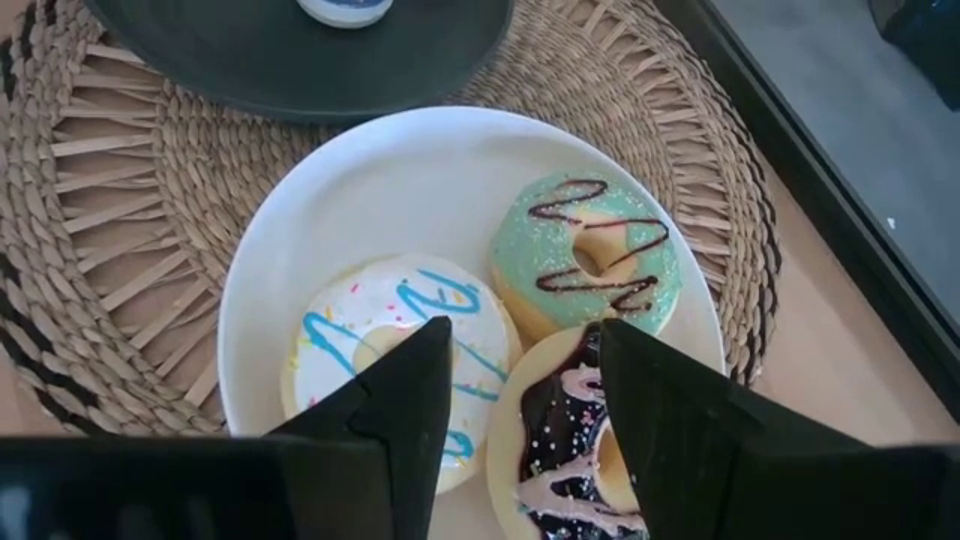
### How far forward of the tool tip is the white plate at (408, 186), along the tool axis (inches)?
Close to 4.7 inches.

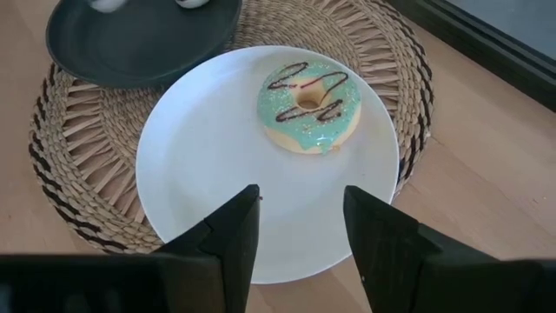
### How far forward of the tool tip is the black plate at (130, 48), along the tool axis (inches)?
Close to 8.4 inches.

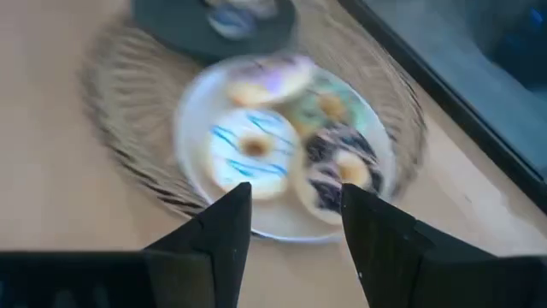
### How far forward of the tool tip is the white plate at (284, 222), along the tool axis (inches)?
Close to 3.1 inches.

